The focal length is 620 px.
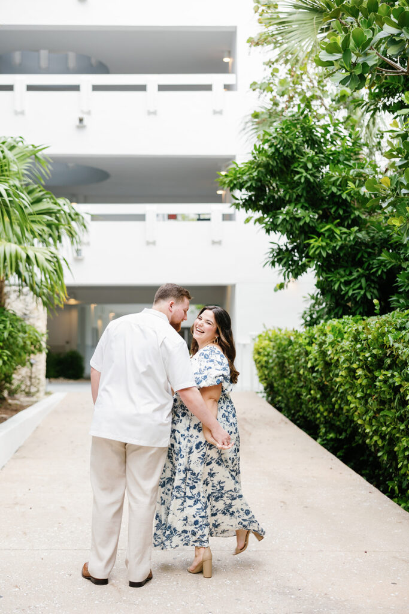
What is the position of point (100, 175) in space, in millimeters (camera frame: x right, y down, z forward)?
(-2836, -3582, 17000)

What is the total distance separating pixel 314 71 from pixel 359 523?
27.2 ft

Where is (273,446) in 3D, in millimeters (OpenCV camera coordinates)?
(821, 1661, 7406)

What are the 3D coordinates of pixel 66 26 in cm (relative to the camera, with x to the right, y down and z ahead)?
(-331, -672, 1491)

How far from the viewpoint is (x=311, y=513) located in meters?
4.87

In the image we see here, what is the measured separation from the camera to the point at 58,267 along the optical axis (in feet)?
24.8

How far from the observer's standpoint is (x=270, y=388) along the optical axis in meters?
11.6

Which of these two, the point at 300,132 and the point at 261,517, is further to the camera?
the point at 300,132

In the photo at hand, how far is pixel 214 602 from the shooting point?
10.7 ft

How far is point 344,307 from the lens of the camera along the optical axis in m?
7.98

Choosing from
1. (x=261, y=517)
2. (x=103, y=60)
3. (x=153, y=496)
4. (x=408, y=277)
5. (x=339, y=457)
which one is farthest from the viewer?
(x=103, y=60)

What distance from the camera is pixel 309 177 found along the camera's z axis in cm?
745

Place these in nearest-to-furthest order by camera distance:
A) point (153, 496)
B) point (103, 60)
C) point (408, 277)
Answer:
1. point (153, 496)
2. point (408, 277)
3. point (103, 60)

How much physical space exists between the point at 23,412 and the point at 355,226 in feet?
16.7

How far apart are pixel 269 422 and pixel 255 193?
3338 millimetres

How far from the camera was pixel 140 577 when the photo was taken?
3391 millimetres

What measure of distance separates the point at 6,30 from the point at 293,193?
1091cm

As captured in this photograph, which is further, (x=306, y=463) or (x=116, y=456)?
(x=306, y=463)

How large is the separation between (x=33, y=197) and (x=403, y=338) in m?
5.60

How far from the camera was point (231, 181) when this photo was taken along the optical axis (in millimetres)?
7855

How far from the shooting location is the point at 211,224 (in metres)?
14.3

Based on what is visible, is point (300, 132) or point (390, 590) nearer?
point (390, 590)

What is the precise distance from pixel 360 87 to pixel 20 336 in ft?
17.5
